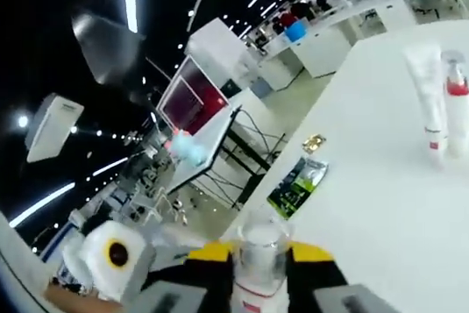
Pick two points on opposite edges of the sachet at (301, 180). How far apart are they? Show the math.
Physical size ~ 15.1 cm
Edges: (277, 210), (318, 161)
Size in pixels = sqrt((318 - 277)**2 + (210 - 161)**2) = 64 px
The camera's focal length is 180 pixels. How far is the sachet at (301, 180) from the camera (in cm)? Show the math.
Depth = focal length * physical size / size in pixels = 180 * 15.1 / 64 = 42.5 cm
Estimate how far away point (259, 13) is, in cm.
432.1
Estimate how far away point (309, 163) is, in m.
0.442
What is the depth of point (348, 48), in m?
2.091
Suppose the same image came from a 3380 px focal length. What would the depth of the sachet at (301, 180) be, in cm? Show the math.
Depth = focal length * physical size / size in pixels = 3380 * 15.1 / 64 = 797.5 cm
